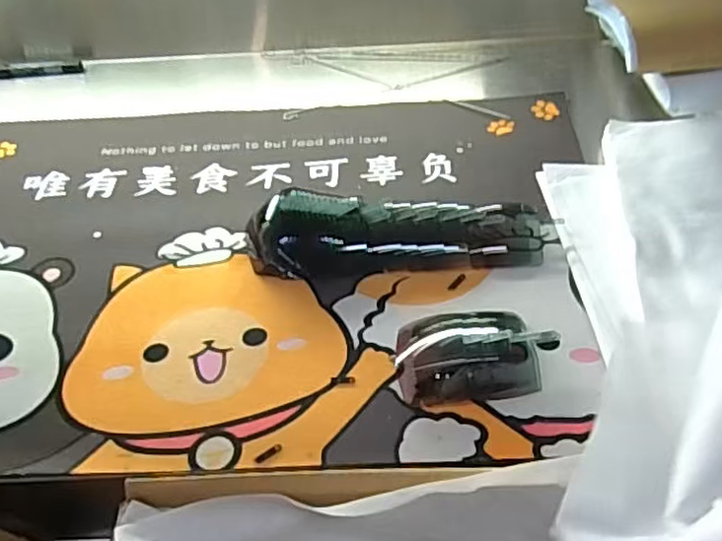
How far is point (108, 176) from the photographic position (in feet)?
2.60

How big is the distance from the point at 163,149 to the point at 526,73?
0.48m

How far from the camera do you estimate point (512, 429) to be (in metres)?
0.54

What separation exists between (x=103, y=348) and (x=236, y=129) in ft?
1.08

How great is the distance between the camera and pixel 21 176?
2.646ft

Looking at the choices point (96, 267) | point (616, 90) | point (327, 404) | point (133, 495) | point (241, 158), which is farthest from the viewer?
point (616, 90)

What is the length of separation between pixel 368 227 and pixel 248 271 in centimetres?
13.0

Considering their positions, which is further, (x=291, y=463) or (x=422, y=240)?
(x=422, y=240)

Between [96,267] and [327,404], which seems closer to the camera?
[327,404]

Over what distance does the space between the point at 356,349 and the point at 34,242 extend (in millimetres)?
385

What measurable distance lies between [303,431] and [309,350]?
79 mm

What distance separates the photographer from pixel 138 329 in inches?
25.25

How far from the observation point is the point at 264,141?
0.81 m

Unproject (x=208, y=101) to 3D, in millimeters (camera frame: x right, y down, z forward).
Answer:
(-201, -225, 880)

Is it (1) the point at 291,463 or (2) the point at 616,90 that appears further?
(2) the point at 616,90

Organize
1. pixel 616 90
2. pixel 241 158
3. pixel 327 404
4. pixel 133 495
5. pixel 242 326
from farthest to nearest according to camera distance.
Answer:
pixel 616 90 → pixel 241 158 → pixel 242 326 → pixel 327 404 → pixel 133 495

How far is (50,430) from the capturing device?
0.58m

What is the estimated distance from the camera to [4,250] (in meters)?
0.73

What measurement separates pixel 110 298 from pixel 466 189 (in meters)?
0.39

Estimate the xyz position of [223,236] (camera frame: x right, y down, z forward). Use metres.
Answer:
(-0.146, -0.037, 0.715)

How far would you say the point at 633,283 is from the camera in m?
0.58

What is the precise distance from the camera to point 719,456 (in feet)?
1.19

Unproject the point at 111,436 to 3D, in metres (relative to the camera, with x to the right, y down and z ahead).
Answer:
(-0.206, 0.137, 0.573)
